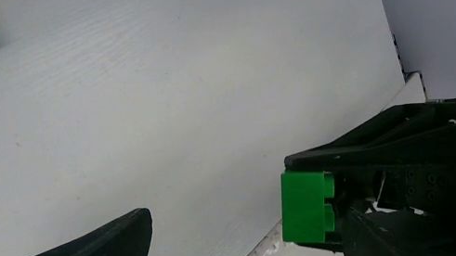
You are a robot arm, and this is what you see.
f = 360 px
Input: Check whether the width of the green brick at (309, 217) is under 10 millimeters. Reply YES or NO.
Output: NO
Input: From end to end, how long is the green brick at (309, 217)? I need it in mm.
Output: 32
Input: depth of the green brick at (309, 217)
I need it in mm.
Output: 162
